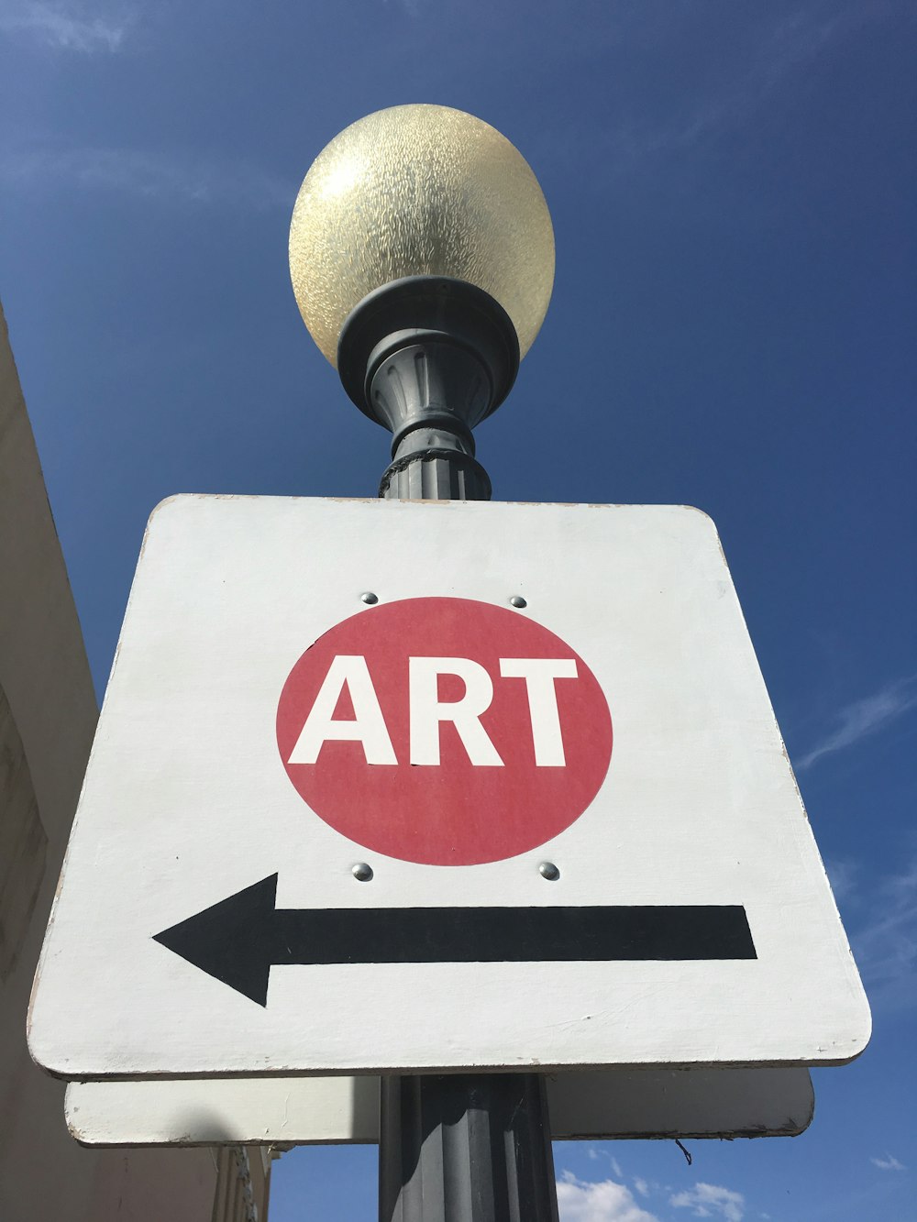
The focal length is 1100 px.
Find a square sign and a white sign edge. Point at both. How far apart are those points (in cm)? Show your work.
Square sign: pixel (439, 808), depth ~ 89.6 cm
White sign edge: pixel (359, 1110), depth ~ 107.1 cm
Difference across the image ~ 33.4 cm
Depth difference = 107.1 - 89.6 = 17.5 cm
Distance = sqrt(difference across the image**2 + depth difference**2) = sqrt(33.4**2 + 17.5**2) = 37.7 cm
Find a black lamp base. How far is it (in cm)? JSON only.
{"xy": [428, 379], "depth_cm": 137.7}
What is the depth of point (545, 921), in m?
0.837
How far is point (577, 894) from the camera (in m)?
0.854
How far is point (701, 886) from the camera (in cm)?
86.7
